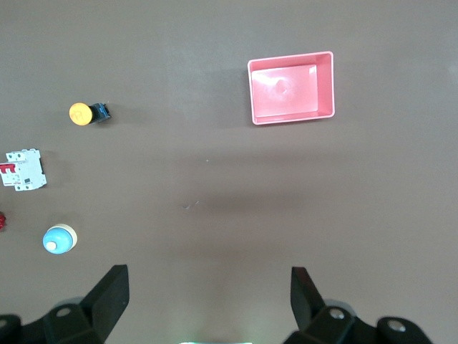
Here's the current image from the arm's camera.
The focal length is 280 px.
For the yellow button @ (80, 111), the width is 3.8 centimetres.
